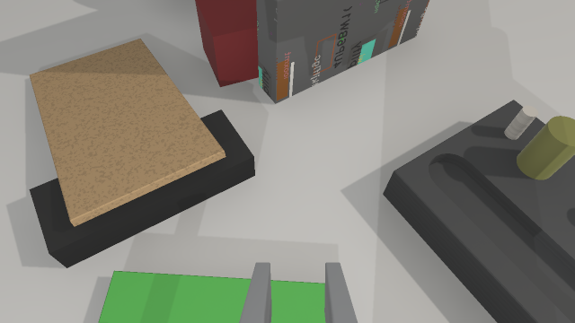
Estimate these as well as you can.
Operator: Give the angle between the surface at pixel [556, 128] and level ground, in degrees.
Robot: 0
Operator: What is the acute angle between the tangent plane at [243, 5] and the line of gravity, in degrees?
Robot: 90
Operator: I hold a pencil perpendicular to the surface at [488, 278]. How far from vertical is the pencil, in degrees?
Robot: 89
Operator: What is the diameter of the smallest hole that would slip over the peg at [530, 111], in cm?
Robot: 0.8
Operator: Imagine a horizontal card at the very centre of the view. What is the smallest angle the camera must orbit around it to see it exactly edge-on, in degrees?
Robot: 56
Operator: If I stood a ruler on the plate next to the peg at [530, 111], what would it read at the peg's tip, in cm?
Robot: 2.0
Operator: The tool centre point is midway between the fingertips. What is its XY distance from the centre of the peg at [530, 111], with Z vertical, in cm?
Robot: 17.3
